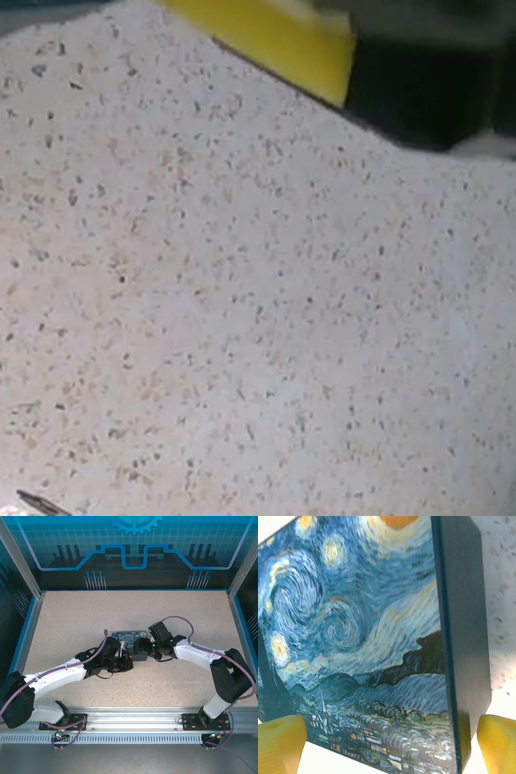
The estimated distance from the surface at (186, 50) to the surface at (284, 348) is 103mm.
The distance between the camera and the surface at (242, 382) comes out to 266mm.
The distance from the camera to the surface at (186, 50) is 251mm.
From the lens, the surface at (61, 109) is about 216mm away.
In this image, the depth of the surface at (284, 348) is roughly 281mm.
In this photo, of the surface at (502, 208) and the surface at (84, 80), the more distant one is the surface at (502, 208).
The estimated depth of the surface at (252, 352) from the camera is 269mm.
